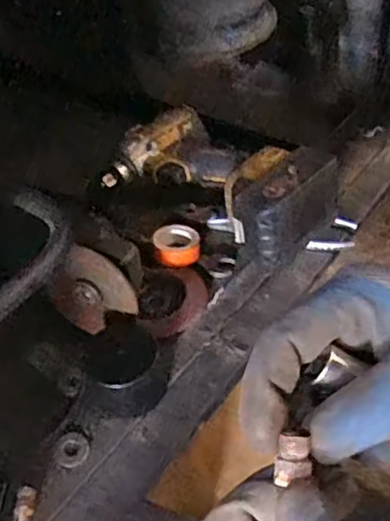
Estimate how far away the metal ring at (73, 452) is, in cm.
52.6
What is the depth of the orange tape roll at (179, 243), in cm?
65.7
